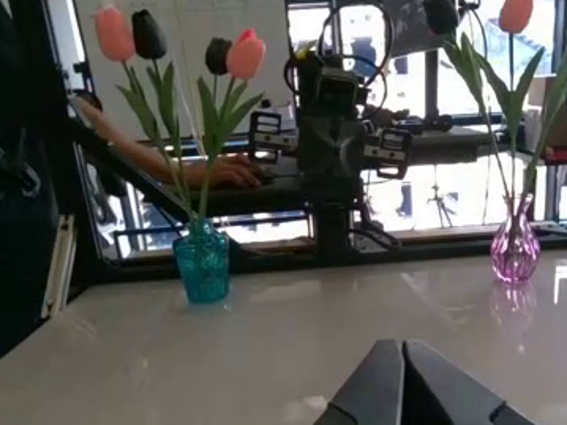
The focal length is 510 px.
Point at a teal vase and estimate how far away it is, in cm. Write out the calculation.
Location: (201, 266)
Opposite edges: (197, 220), (210, 302)
Apparent size = √((210 - 197)² + (302 - 220)²) = 83 px
True size ≈ 10.6 cm
Distance from the camera = focal length · true size / apparent size = 510 · 10.6 / 83 = 65.1 cm
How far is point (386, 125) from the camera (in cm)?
61.3
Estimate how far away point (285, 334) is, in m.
0.556
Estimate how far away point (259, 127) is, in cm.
57.6
